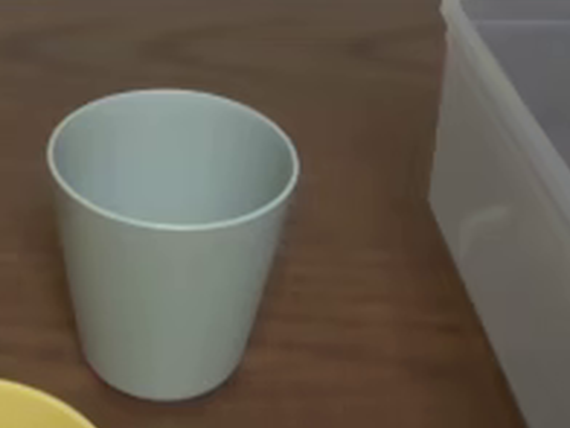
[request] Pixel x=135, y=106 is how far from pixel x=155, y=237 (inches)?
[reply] Just about 2.7 inches.
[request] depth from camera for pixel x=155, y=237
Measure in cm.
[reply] Estimated at 26.0 centimetres.
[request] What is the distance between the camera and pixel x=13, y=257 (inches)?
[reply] It's about 14.4 inches away.
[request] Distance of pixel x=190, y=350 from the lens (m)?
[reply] The depth is 0.302 metres.
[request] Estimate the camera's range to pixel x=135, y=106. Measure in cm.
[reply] 31.3 centimetres from the camera.
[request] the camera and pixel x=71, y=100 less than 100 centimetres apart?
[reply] Yes.
